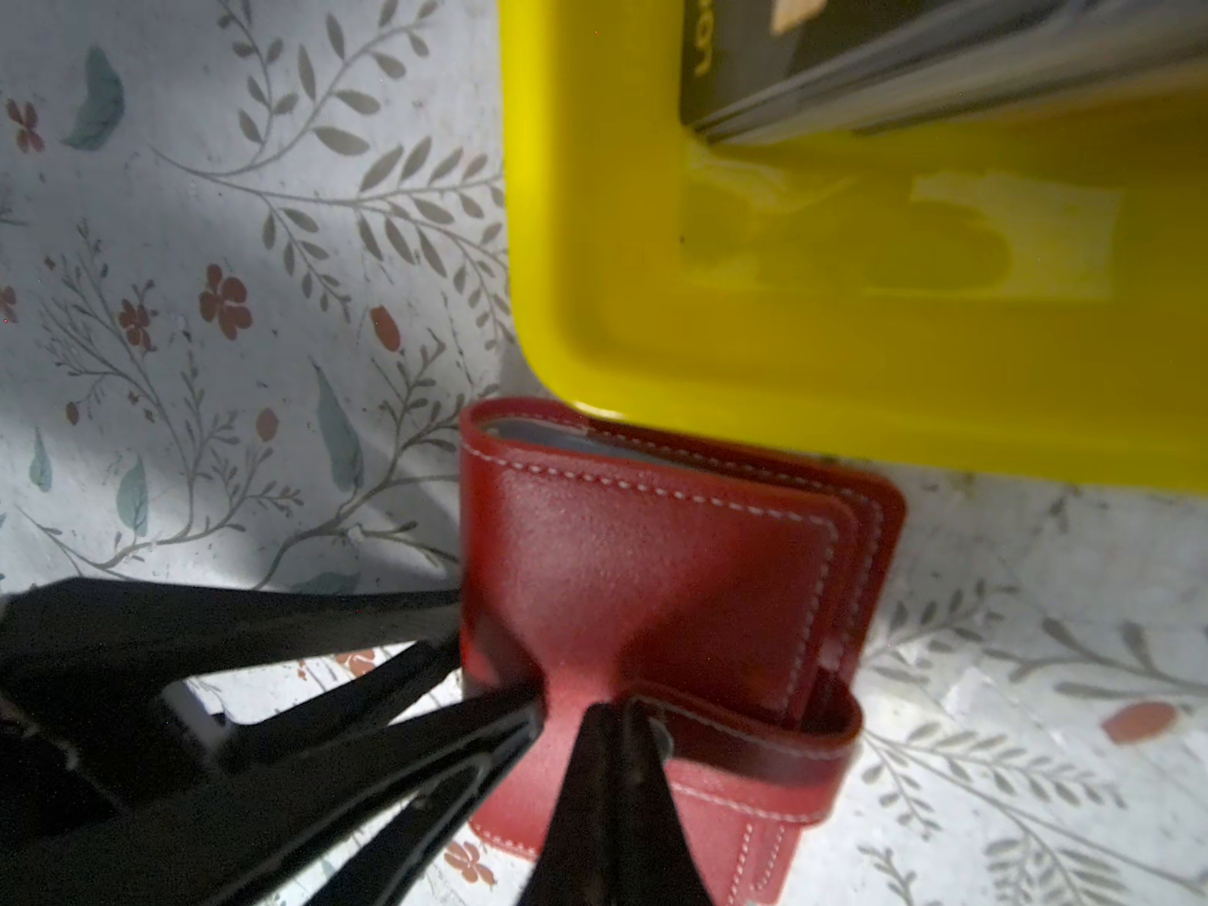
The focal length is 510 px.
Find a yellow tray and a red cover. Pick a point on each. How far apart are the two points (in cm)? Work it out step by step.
Yellow tray: pixel (1070, 297), depth ~ 7.2 cm
Red cover: pixel (681, 583), depth ~ 8.5 cm
Difference across the image ~ 6.7 cm
Depth difference = 8.5 - 7.2 = 1.3 cm
Straight-line distance = sqrt(difference across the image**2 + depth difference**2) = sqrt(6.7**2 + 1.3**2) = 6.8 cm
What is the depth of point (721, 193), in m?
0.082
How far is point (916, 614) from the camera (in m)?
0.093
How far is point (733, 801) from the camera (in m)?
0.094
